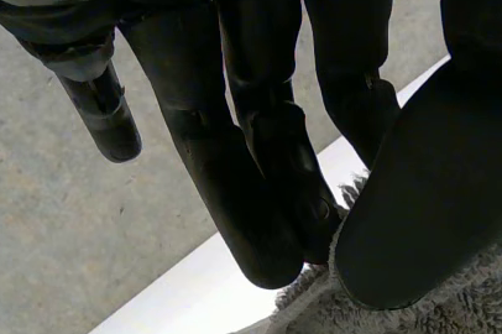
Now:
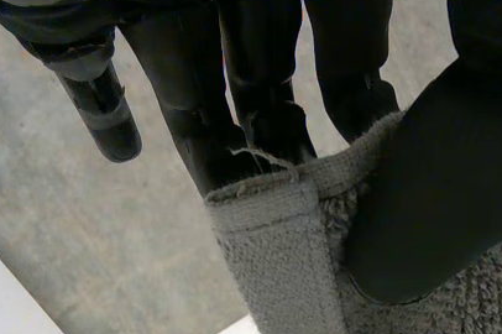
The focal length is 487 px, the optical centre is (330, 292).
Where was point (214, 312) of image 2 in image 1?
out of view
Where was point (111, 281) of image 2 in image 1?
out of view
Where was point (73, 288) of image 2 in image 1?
out of view
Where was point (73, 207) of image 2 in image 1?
out of view
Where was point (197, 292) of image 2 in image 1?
[21, 321]
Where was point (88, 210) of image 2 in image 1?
out of view
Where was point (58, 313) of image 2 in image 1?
out of view
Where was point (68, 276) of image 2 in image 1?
out of view
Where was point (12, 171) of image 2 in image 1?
out of view
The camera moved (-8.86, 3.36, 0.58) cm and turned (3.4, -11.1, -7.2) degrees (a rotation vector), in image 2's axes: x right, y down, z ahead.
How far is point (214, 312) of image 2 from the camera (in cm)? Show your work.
In image 1: out of view, so can't triangulate
Depth: about 68.5 cm
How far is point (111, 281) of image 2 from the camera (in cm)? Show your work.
In image 1: out of view, so can't triangulate
Depth: about 64.1 cm
